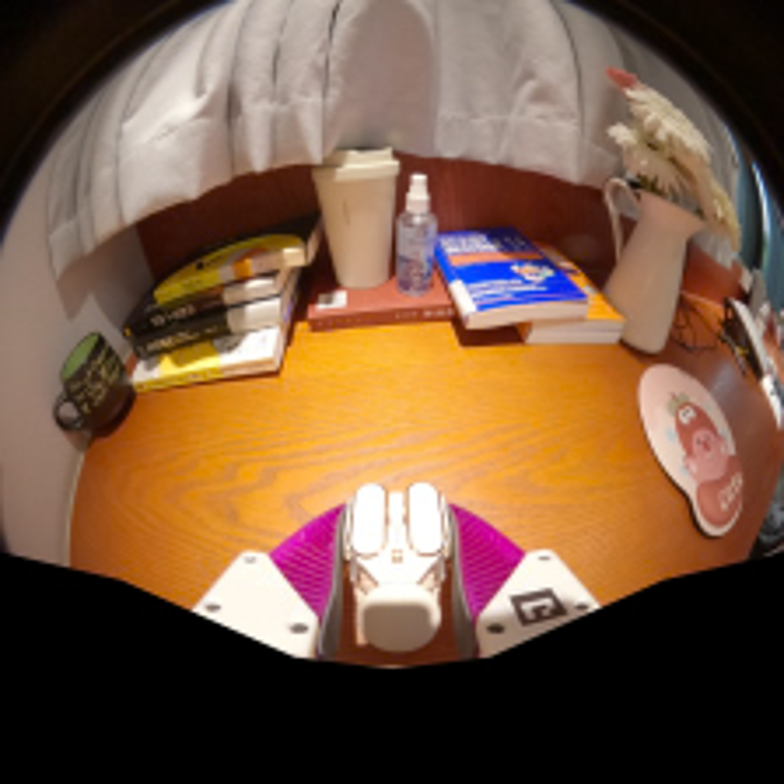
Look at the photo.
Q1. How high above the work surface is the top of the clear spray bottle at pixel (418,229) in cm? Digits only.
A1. 14.4

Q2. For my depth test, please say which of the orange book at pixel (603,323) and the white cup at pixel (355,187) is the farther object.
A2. orange book

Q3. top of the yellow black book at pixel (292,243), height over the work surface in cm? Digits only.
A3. 9.7

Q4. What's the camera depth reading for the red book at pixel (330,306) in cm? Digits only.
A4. 32.5

